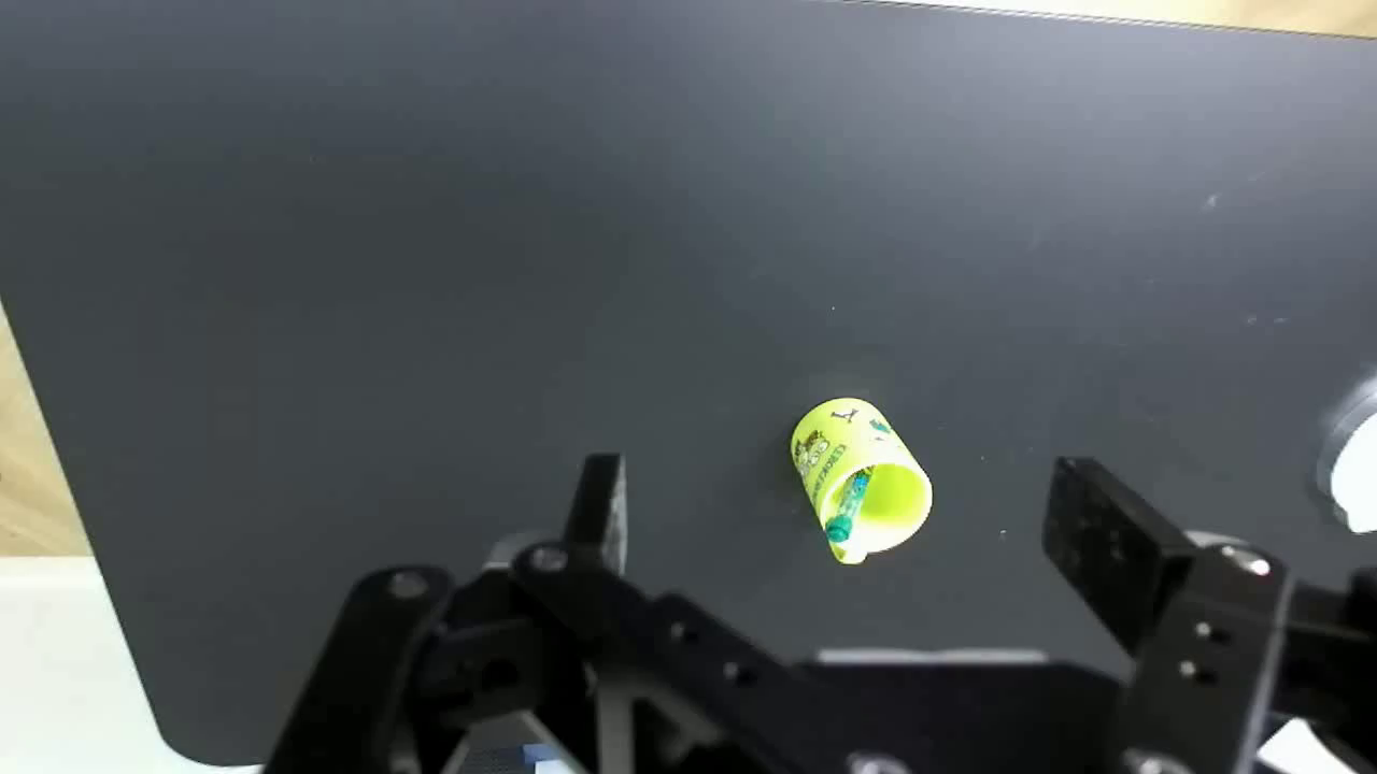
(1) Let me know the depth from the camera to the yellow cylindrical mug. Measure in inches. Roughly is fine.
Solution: 23
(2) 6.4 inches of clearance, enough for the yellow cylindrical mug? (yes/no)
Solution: Yes
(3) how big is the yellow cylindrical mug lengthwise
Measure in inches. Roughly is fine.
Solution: 5
